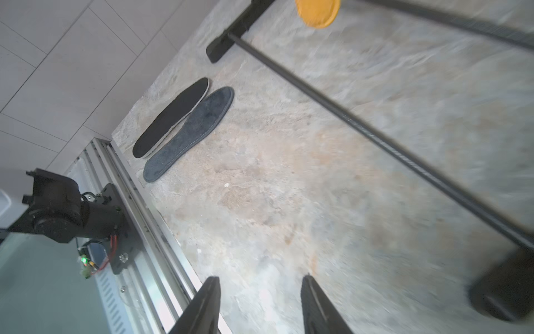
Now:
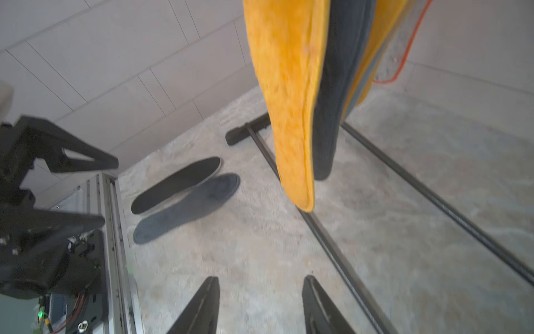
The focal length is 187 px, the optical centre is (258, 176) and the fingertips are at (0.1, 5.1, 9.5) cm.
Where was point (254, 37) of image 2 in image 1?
out of view
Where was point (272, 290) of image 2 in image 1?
[290, 172]
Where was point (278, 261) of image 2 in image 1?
[291, 146]
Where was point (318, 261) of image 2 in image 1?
[332, 131]
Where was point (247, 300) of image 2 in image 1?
[268, 188]
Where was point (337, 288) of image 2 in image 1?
[357, 147]
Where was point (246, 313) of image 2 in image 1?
[270, 198]
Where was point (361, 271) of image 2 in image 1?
[380, 123]
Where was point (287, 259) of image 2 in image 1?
[300, 141]
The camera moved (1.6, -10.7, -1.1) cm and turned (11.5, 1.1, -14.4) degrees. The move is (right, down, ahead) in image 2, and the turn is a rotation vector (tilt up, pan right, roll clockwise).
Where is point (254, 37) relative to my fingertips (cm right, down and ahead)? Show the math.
Same point in image 1: out of view, so can't triangulate
Depth ≈ 14.5 cm
Right of the camera ≈ -0.3 cm
Down from the camera ≈ -10.1 cm
Offset = (right, down, depth) - fingertips = (-0.3, -10.1, 14.5) - (0.1, 5.1, 9.5) = (-0.4, -15.2, 5.0) cm
Would the fingertips close on that exact spot? no
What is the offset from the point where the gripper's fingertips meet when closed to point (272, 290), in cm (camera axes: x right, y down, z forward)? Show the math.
Same point in image 1: (290, 172)
Lens distortion: small, but non-square pixels can throw off triangulation
Depth ≈ 30.1 cm
Right of the camera ≈ 2.2 cm
Down from the camera ≈ 17.0 cm
Offset = (right, down, depth) - fingertips = (2.2, 17.0, 30.1) - (0.1, 5.1, 9.5) = (2.1, 11.9, 20.6) cm
Would the fingertips close on that exact spot? no
